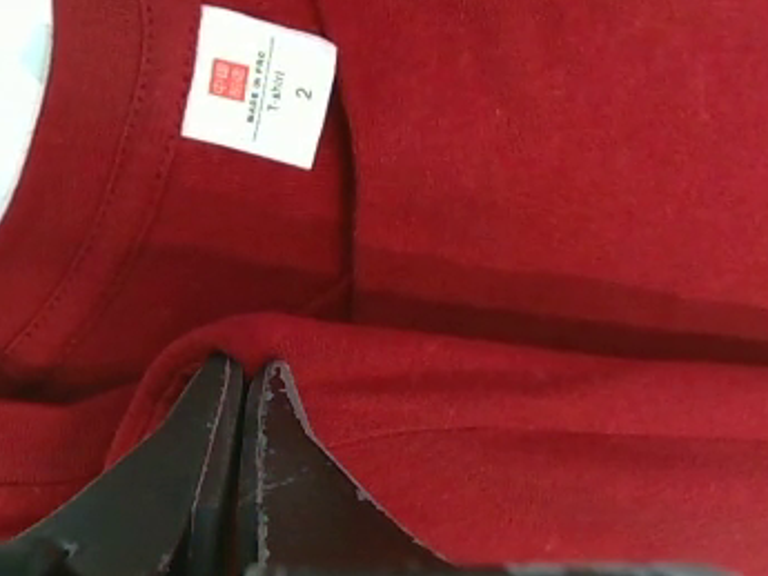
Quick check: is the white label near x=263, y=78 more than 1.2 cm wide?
yes
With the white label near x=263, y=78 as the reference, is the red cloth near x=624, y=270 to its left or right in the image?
right
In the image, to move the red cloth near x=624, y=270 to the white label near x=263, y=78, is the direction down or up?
up
